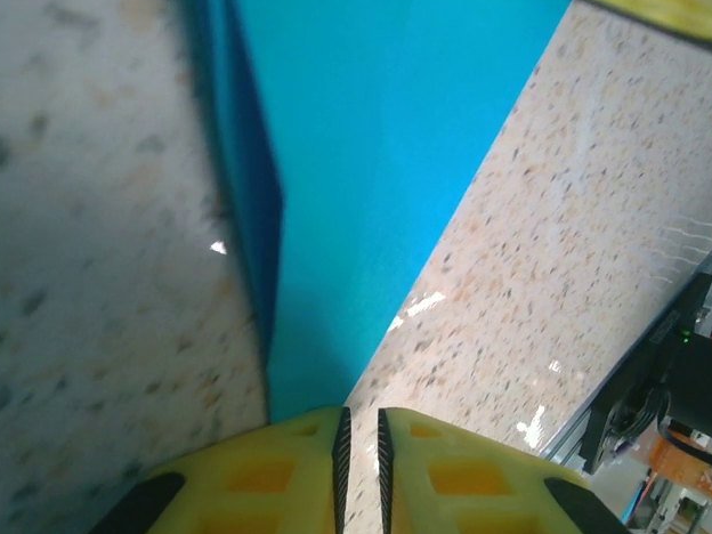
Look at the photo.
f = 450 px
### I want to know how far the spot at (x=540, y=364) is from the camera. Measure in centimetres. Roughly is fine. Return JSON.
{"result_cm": 17}

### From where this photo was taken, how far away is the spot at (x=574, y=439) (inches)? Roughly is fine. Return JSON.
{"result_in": 10}

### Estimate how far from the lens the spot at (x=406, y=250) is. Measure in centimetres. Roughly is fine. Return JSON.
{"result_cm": 9}

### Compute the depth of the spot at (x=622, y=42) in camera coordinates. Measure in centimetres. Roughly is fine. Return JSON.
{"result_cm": 12}

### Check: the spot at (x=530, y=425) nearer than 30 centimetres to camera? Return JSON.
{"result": true}

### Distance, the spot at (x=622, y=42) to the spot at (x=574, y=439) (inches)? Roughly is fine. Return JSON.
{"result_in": 9}

